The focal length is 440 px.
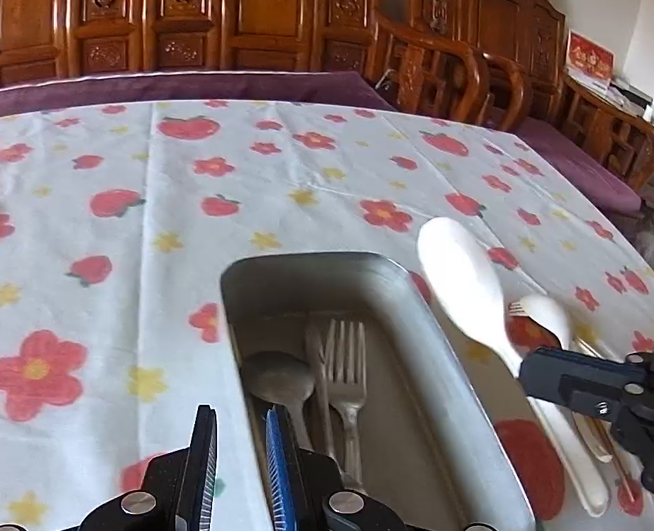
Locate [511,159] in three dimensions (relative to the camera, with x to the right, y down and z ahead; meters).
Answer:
(0.317, -0.181, 0.681)

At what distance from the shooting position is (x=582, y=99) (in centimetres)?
135.3

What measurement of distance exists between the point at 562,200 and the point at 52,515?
2.351 feet

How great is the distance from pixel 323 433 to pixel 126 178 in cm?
32.2

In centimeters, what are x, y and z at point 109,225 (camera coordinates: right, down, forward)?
(-18.5, -3.8, 34.1)

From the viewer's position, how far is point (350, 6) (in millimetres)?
1171

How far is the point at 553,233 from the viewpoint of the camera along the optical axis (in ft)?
1.665

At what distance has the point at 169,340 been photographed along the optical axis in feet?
0.866

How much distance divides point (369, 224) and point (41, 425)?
32.5 cm

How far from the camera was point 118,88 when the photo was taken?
0.930 metres

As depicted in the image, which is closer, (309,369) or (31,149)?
(309,369)

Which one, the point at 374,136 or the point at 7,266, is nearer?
the point at 7,266

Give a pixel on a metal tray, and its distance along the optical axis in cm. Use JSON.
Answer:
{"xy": [313, 258], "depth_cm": 27.6}

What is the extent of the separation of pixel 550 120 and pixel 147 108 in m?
1.518

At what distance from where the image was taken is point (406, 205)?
462 mm

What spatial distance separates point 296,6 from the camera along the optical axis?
1127mm

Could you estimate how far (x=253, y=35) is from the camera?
1.135 metres

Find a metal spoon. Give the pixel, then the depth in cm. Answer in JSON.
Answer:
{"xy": [279, 378], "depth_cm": 25.5}

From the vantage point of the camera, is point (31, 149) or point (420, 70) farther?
point (420, 70)
